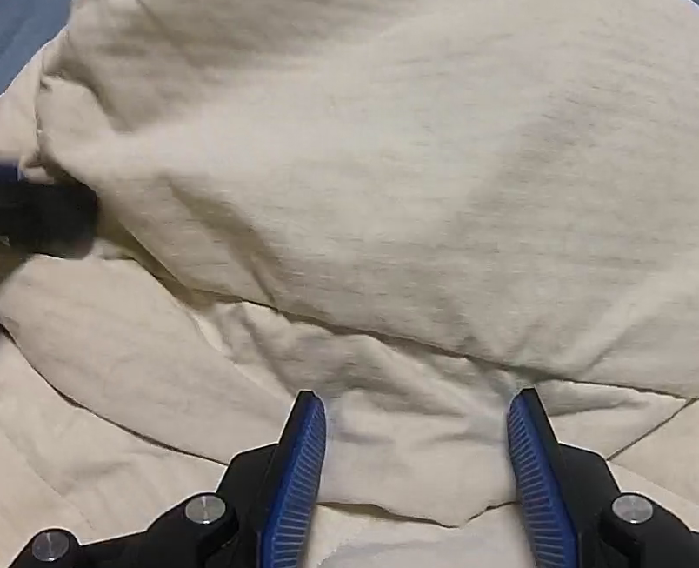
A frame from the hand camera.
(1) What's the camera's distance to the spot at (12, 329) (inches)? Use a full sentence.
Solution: The spot at (12, 329) is at a depth of 5.2 in.
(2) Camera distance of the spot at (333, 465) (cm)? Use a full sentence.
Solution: The distance between the lens and the spot at (333, 465) is 10.8 cm.
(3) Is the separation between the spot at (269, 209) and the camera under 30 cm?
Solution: Yes
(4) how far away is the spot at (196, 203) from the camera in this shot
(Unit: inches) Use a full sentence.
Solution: Looking through the camera, the spot at (196, 203) is about 5.0 in away.
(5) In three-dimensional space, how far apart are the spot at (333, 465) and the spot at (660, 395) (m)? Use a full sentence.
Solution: The real-world distance between the spot at (333, 465) and the spot at (660, 395) is approximately 0.076 m.
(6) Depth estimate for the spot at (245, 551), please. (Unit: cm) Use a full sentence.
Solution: From where the picture was taken, the spot at (245, 551) is about 7.1 cm away.
